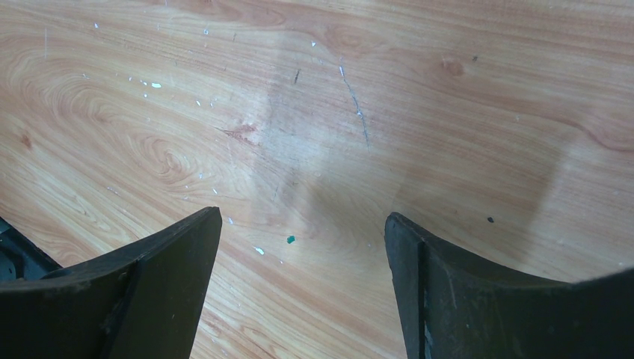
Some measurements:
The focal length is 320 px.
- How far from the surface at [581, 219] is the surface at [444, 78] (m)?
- Roughly 0.073 m.
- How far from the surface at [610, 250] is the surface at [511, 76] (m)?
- Roughly 0.073 m.
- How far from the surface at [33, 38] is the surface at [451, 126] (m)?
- Roughly 0.331 m.
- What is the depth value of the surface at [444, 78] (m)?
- The surface at [444, 78] sits about 0.130 m away.
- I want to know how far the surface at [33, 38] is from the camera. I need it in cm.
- Looks like 26.3 cm.
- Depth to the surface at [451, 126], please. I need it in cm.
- It's about 13.2 cm away.
